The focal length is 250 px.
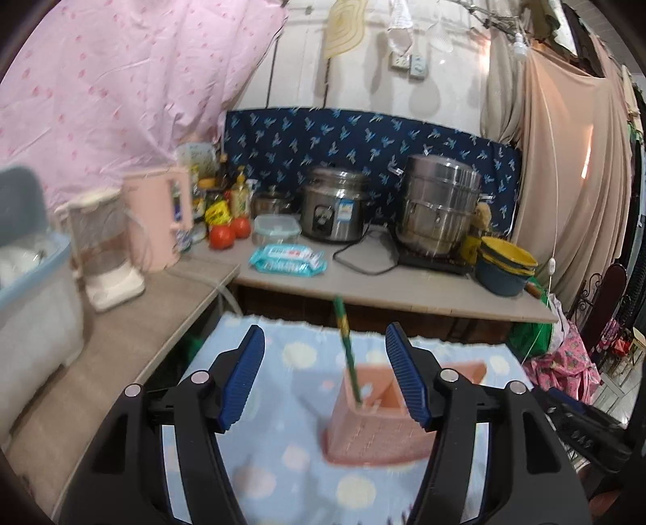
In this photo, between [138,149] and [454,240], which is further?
[454,240]

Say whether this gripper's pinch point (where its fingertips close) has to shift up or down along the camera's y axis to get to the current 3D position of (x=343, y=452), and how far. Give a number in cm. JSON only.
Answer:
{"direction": "down", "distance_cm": 18.7}

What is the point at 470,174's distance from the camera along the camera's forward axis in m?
0.65

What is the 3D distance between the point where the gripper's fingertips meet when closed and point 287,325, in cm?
37.6

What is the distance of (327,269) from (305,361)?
0.34m

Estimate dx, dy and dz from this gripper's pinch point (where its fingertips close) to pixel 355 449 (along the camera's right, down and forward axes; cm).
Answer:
(3.7, 17.7, 9.1)

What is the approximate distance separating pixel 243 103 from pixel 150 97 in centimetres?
61.8

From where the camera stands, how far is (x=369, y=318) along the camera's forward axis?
72.7 cm

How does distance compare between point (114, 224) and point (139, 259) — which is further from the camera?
point (139, 259)

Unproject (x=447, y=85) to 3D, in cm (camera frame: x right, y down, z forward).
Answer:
(61.4, -87.6, 88.5)

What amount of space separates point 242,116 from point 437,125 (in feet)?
2.90

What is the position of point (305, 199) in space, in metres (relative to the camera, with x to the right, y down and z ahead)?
(-0.066, -0.220, 0.856)

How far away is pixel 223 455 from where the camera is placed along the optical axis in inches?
8.74

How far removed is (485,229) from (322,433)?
900mm

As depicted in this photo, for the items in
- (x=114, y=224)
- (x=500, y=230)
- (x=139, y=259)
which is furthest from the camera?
(x=500, y=230)

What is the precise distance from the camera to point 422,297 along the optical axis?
2.037 ft

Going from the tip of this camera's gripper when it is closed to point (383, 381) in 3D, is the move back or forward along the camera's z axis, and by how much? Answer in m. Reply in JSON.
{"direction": "forward", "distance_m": 0.118}

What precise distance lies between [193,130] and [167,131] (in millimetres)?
168

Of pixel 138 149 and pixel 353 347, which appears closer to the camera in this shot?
pixel 353 347

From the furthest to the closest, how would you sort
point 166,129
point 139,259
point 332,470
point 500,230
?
point 500,230 > point 166,129 > point 139,259 > point 332,470

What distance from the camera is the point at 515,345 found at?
74.4cm

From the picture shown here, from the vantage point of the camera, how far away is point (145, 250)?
479 millimetres

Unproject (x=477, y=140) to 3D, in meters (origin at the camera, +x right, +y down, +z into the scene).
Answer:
(0.706, -0.559, 0.880)

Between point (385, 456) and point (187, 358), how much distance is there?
372 millimetres

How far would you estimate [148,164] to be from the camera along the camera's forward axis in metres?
0.62

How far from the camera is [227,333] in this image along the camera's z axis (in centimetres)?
43.6

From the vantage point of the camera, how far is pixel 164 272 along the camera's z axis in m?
0.52
